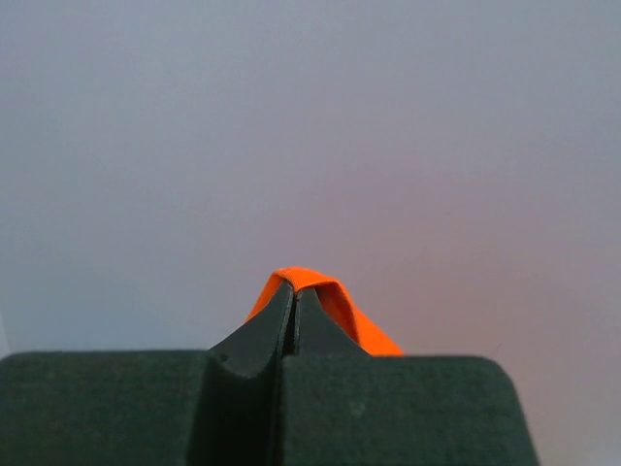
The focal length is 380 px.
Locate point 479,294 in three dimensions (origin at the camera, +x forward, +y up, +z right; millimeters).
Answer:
(446, -67, 197)

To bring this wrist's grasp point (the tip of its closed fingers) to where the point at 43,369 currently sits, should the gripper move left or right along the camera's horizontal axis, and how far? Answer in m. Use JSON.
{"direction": "left", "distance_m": 0.017}

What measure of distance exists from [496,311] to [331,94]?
0.322 m

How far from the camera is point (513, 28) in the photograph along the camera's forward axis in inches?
11.74

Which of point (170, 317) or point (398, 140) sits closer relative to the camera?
point (398, 140)

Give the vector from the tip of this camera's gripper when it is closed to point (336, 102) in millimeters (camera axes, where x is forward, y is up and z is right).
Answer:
(192, 140, 27)

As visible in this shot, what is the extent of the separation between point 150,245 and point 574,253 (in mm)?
473

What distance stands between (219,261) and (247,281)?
4.1 centimetres

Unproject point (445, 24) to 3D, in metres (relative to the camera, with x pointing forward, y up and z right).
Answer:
(0.300, 0.170, 0.106)

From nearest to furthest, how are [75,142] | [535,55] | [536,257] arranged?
1. [535,55]
2. [75,142]
3. [536,257]

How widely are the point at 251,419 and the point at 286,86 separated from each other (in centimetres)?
32.6

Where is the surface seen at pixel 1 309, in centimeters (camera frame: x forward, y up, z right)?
(51.1, -9.7, -42.4)

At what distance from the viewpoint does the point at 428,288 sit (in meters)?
0.447

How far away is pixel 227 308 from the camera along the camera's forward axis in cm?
48.3

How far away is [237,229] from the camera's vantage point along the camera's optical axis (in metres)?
0.420

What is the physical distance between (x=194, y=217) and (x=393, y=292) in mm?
245

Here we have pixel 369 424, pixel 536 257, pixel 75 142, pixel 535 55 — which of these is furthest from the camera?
pixel 536 257

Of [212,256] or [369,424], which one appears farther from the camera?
[212,256]

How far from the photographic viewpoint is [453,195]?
0.382 meters

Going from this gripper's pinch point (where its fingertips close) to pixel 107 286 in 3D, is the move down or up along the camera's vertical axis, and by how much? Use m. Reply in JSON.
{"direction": "down", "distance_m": 0.044}

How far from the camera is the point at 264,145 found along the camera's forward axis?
368mm

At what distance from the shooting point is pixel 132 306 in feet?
1.619

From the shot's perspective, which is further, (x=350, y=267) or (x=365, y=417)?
(x=350, y=267)

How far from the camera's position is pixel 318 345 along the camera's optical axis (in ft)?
0.266

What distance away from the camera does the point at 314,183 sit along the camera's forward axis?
1.265 ft

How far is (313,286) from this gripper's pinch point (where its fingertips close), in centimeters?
1.9

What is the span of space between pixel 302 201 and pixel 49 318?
0.401 m
